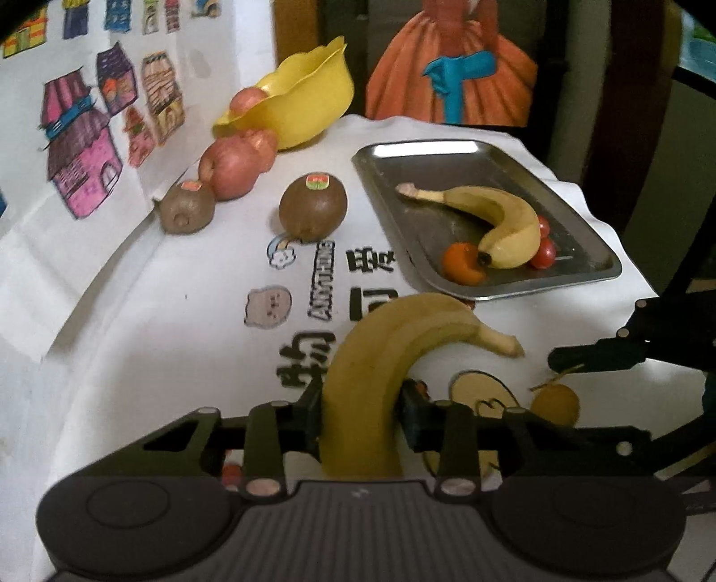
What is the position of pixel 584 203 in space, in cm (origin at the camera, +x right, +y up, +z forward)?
(28.9, 13.9, 34.2)

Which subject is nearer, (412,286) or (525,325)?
(525,325)

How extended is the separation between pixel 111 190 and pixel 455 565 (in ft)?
0.979

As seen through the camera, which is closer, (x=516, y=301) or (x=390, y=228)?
(x=516, y=301)

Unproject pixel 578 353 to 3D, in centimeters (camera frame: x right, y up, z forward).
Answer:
(12.6, -2.4, 16.1)

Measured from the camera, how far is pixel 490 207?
0.878 feet

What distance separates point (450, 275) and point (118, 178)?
27.5 cm

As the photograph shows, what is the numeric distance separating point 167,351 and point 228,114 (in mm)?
388

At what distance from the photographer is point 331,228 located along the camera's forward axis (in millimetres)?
261

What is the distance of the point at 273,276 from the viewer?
242 mm

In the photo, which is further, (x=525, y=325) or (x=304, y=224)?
(x=304, y=224)

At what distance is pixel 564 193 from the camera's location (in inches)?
13.75

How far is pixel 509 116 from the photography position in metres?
0.888

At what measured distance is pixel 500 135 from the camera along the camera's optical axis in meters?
0.528

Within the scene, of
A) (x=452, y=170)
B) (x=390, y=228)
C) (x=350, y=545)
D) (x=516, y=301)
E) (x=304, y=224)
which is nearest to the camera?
(x=350, y=545)

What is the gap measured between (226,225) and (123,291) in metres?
0.118

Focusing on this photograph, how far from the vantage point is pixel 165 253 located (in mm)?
264

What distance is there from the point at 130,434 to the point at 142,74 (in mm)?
309

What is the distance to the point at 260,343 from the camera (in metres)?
0.197

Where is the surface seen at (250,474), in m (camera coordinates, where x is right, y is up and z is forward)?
(-0.023, -0.035, 0.062)

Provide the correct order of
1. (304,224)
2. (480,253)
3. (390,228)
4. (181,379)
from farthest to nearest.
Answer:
(390,228), (304,224), (480,253), (181,379)

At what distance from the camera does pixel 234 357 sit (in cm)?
18.9

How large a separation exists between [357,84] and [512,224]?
2.418 ft
